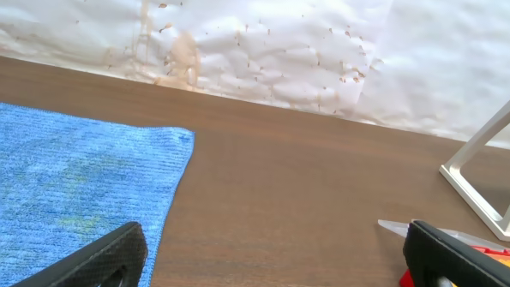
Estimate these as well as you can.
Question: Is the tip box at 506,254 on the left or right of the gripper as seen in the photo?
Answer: right

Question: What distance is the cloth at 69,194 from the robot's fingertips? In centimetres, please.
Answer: 29.2 centimetres, roughly.

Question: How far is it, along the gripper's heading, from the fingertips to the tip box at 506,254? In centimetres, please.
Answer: Estimated 13.9 centimetres.

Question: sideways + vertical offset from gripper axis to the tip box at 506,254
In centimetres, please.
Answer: You'd move 23.1 centimetres to the right and 15.6 centimetres down.

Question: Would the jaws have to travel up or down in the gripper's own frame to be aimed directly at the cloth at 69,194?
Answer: In the tool frame, pointing straight at the cloth at 69,194 requires the gripper to move down.

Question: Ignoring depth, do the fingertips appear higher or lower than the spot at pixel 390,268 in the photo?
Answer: The fingertips are higher in the photo.

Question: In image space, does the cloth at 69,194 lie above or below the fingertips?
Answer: The cloth at 69,194 appears above the fingertips in the 2D image.

